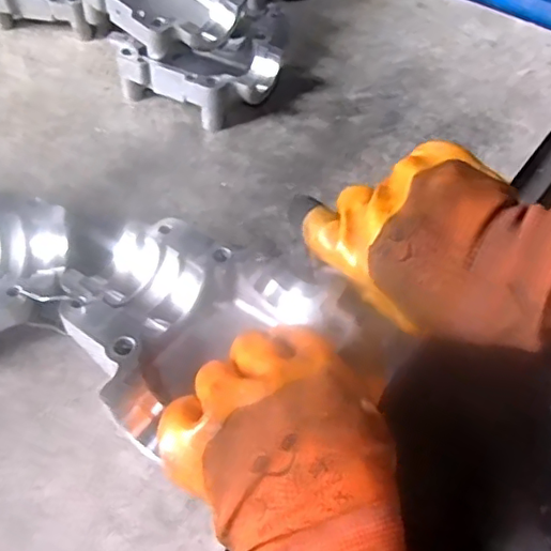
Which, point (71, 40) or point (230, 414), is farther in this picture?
point (71, 40)

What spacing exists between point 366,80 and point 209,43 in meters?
0.156

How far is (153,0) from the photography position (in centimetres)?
53.2

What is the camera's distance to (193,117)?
1.668ft

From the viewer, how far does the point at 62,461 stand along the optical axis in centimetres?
31.8

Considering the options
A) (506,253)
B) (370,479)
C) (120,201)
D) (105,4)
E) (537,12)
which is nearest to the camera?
(370,479)

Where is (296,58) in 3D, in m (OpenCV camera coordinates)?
(0.020, -0.207, 0.576)

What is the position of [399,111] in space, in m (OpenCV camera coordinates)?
(0.108, -0.143, 0.533)

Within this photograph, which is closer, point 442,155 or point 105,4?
point 442,155

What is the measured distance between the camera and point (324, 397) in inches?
10.52

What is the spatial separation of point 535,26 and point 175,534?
23.76 inches

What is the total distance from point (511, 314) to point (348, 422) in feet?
0.335

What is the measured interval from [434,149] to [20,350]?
0.265 metres

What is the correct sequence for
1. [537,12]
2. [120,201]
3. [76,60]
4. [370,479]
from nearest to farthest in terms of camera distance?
[370,479]
[120,201]
[76,60]
[537,12]

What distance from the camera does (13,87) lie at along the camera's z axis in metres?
0.522

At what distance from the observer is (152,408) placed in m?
0.316

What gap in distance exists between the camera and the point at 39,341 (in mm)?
365

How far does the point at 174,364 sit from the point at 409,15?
0.479m

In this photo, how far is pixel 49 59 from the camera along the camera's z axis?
0.558m

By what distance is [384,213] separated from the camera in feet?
1.072

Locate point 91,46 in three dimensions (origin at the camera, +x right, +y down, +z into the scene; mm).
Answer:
(-177, -220, 576)

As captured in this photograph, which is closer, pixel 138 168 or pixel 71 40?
pixel 138 168

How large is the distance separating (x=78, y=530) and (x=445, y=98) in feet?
1.483
